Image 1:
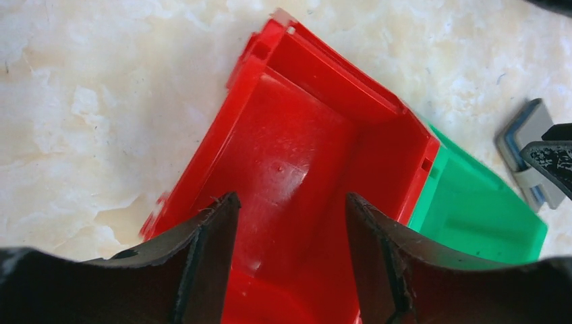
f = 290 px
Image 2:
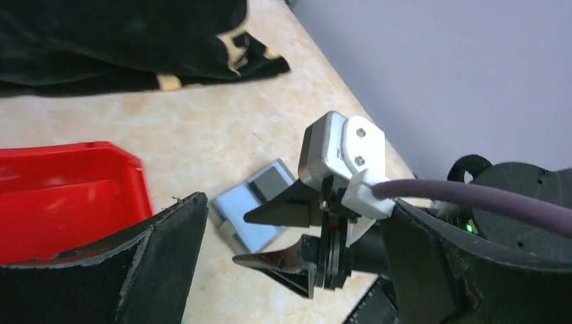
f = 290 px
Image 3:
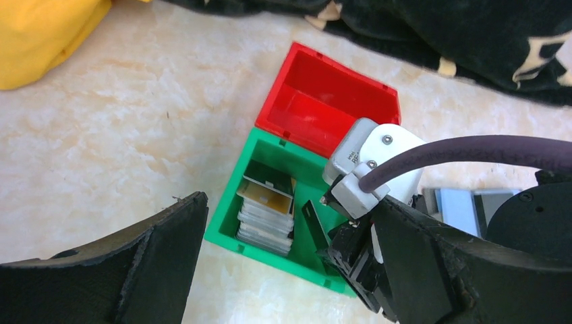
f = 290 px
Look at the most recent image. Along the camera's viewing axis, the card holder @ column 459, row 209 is 0.404 m out.
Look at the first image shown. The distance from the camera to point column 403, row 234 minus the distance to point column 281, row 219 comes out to -0.124 m.
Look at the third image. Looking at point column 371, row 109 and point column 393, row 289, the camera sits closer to point column 393, row 289.
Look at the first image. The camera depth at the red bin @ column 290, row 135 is 0.219 m.
